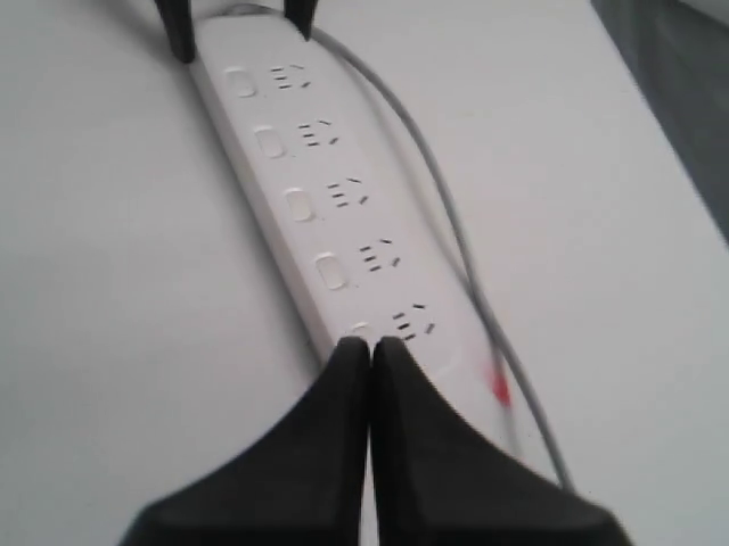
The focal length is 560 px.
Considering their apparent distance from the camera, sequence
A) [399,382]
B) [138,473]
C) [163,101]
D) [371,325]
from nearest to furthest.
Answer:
[399,382], [138,473], [371,325], [163,101]

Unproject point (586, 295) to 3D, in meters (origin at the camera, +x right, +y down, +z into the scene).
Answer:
(0.161, 0.033, 0.407)

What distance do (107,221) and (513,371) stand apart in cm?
25.0

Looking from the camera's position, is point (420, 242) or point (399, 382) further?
point (420, 242)

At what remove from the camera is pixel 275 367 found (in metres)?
0.29

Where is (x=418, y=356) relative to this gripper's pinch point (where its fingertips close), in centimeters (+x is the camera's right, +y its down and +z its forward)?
(2.8, 2.3, 17.7)

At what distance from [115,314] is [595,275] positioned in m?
0.33

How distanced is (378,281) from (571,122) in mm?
276

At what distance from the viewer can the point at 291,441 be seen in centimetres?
7.5

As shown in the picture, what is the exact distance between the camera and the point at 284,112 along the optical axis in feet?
1.07

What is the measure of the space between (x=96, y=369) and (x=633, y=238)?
396 mm

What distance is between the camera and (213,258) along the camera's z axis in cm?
30.3

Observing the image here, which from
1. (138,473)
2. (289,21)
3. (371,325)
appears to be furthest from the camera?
(289,21)

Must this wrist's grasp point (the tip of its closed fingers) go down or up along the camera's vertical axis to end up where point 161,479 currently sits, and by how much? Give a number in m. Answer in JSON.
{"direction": "down", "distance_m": 0.069}

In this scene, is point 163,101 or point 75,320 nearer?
point 75,320

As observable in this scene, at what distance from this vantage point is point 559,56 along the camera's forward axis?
1.697 ft

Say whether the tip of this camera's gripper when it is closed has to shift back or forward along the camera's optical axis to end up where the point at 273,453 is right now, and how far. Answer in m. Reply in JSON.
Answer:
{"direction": "back", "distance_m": 0.049}

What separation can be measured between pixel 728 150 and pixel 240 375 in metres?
0.99

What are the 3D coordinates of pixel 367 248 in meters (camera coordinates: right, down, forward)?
(0.002, 0.000, 0.312)

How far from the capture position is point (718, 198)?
0.99 meters

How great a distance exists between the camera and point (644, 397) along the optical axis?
39.0 cm

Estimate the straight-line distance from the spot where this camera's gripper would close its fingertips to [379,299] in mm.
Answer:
182

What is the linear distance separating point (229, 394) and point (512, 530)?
0.803 ft

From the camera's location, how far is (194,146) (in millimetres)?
327

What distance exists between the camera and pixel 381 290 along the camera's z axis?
0.998 feet

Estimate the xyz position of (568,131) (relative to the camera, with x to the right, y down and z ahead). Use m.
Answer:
(0.173, -0.099, 0.477)

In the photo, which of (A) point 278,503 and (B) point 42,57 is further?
(B) point 42,57
